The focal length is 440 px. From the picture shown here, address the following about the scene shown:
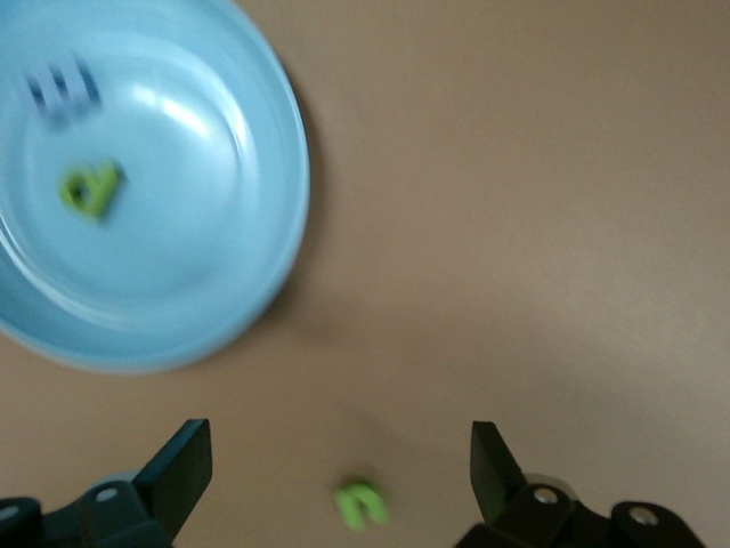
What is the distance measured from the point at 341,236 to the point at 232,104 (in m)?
0.089

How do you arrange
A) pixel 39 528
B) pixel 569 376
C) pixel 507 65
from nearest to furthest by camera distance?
pixel 39 528
pixel 507 65
pixel 569 376

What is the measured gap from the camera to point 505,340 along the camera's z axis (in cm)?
24.9

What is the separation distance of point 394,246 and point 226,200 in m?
0.093

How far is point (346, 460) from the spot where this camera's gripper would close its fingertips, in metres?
0.106

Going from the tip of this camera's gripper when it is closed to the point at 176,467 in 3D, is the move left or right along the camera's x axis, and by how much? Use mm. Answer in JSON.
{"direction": "left", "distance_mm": 44}

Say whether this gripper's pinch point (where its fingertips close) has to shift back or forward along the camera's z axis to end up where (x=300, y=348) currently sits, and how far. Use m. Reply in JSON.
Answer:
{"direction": "forward", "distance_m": 0.087}

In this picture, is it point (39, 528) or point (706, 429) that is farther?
point (706, 429)

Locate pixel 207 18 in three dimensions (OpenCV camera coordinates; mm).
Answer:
(-79, -127, 213)

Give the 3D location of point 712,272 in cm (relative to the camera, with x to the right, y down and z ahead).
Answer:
(19.0, -0.4, 24.2)

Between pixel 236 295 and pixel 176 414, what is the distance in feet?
0.286

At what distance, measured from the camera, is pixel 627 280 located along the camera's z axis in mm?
243

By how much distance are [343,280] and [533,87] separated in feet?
0.469

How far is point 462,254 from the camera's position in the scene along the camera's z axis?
9.55 inches

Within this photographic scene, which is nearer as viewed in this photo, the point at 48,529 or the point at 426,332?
the point at 48,529

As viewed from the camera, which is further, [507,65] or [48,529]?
[507,65]

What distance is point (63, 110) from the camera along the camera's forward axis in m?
0.224

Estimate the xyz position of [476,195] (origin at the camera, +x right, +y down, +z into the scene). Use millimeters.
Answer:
(58, -45, 238)

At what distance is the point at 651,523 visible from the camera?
0.304ft

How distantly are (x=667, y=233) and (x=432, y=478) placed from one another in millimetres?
192

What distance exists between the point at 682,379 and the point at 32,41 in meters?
0.394

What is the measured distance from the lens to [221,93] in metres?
0.228

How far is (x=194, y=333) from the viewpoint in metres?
0.231

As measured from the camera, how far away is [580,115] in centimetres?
23.2

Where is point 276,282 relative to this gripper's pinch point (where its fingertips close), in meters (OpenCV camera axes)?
(-0.035, -0.060, 0.053)

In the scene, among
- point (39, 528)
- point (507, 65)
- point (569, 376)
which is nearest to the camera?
point (39, 528)

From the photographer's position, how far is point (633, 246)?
0.241 meters
